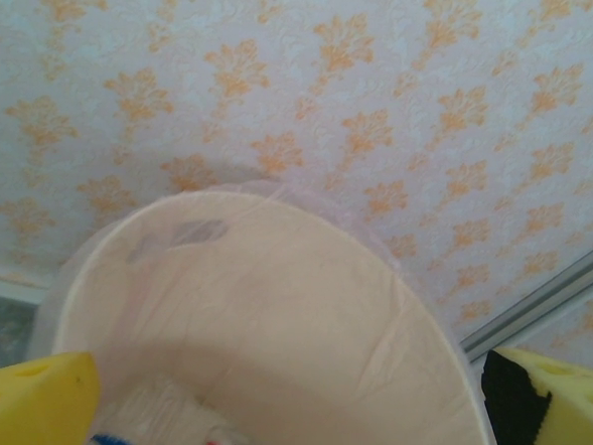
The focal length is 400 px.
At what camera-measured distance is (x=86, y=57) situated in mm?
322

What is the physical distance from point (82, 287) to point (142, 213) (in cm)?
6.3

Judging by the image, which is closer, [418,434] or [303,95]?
[418,434]

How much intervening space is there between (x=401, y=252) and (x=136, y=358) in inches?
13.65

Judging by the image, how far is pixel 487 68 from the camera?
373mm

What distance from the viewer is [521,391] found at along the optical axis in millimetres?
80

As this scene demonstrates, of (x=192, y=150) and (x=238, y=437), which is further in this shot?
(x=238, y=437)

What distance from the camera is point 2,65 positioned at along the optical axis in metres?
0.318

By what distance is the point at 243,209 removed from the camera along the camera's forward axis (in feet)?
1.008

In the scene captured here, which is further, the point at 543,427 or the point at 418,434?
the point at 418,434

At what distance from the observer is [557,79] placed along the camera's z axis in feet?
1.273

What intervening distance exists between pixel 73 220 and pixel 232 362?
0.775 feet

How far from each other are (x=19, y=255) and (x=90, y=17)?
298 millimetres

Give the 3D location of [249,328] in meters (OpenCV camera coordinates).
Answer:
(-0.048, 0.108, 0.401)

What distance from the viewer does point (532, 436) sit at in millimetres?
77

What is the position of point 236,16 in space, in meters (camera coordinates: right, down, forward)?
(-0.049, -0.166, 0.317)

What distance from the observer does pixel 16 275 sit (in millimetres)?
466

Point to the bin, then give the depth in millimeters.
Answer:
(268, 314), 388 millimeters
